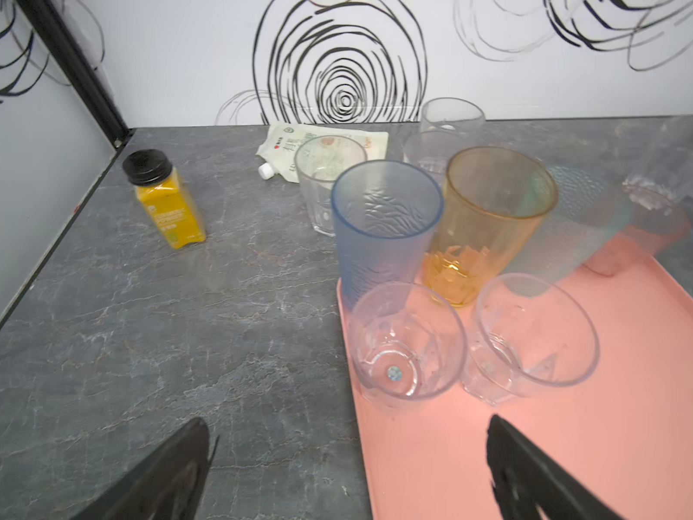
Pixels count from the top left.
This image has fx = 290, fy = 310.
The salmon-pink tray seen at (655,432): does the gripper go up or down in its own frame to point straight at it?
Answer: down
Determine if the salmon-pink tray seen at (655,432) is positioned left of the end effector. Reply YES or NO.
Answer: NO
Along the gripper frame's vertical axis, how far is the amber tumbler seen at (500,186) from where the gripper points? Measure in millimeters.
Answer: 29 millimeters up
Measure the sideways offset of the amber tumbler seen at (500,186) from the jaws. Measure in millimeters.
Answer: 137 millimeters right
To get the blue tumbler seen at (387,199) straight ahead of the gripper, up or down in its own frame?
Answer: up
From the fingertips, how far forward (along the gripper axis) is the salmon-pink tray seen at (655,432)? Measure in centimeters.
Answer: ~10.1 centimeters
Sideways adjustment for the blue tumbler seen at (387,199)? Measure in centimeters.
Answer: 3.7 centimeters right
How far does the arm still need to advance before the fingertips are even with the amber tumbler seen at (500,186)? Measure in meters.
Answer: ~0.197 meters
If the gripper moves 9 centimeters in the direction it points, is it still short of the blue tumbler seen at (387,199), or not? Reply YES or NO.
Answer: YES
